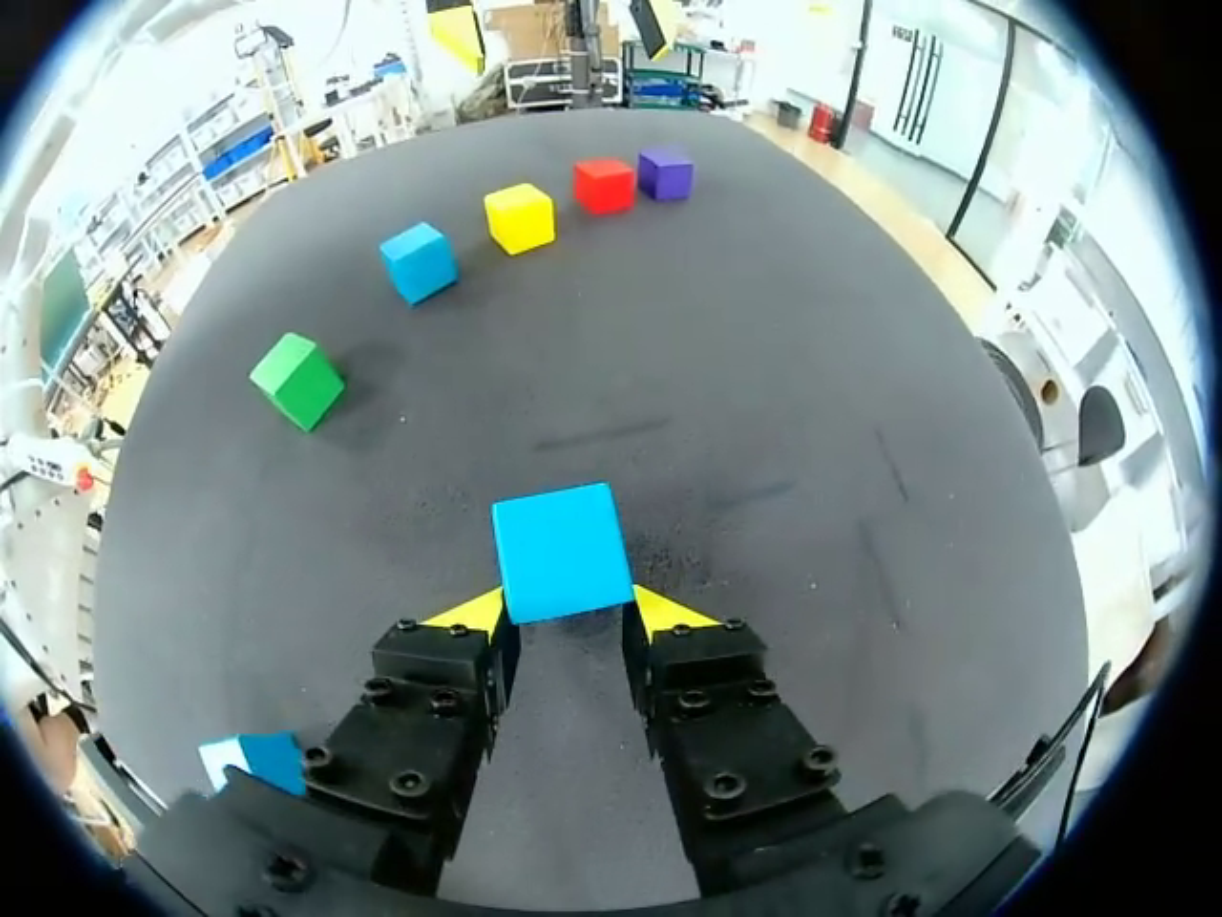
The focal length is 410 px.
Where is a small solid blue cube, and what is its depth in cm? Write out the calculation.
Position in the image: (562, 554)
Opposite edges: (500, 565), (620, 542)
Size in the image = √((620 - 500)² + (565 - 542)²) = 122 px
Physical size ≈ 3.2 cm
Distance = focal length · physical size / size in the image = 410 · 3.2 / 122 = 10.8 cm
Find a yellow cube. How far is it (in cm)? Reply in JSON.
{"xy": [520, 211], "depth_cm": 19.5}
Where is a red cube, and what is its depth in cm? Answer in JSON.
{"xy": [604, 182], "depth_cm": 21.9}
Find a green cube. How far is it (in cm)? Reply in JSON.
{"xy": [294, 373], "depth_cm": 13.7}
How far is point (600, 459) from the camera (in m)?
0.148
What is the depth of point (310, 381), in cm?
14.7
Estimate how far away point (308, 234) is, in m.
0.260
